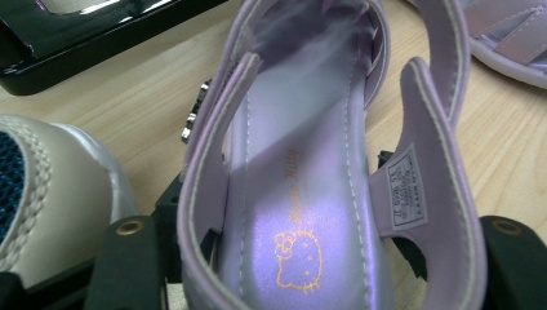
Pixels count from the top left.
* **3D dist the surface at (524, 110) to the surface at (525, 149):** 2.4 centimeters.
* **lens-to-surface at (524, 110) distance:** 13.3 centimeters.
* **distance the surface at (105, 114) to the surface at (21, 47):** 4.8 centimeters.
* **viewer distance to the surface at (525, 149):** 12.2 centimeters.
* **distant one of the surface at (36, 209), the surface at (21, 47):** The surface at (21, 47).
